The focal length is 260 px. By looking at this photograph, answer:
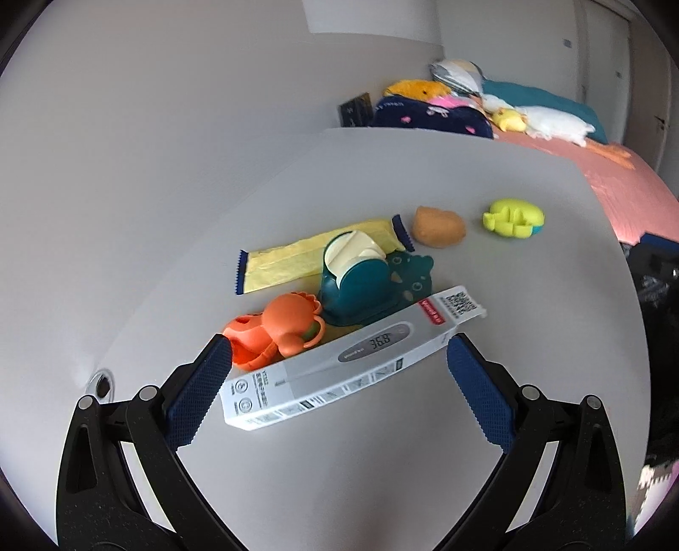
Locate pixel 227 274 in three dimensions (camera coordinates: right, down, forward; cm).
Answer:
(-11.0, 0.4, 23.6)

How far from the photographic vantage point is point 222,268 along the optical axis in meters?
0.242

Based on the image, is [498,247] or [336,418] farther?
[498,247]

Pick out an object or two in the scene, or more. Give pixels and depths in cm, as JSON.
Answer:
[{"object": "orange toy", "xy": [276, 335], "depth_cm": 15.0}, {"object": "thermometer box", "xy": [340, 360], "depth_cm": 13.3}]

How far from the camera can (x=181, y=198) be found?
255 millimetres

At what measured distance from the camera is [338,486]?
10.6 centimetres

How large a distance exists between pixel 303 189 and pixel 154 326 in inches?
9.35

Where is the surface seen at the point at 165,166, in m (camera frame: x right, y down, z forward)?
(-0.194, -0.114, 0.224)

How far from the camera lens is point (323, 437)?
128 mm

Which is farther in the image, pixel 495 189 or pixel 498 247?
pixel 495 189

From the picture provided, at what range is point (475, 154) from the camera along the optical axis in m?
0.324

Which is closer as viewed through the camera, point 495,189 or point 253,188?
point 495,189

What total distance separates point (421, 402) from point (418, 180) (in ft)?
0.811

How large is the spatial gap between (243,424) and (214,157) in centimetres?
29.9

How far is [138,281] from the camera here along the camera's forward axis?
0.224 metres

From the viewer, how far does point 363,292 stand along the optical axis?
164 millimetres

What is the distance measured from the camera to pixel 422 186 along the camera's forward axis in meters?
0.281

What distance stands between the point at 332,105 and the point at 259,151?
0.775 ft
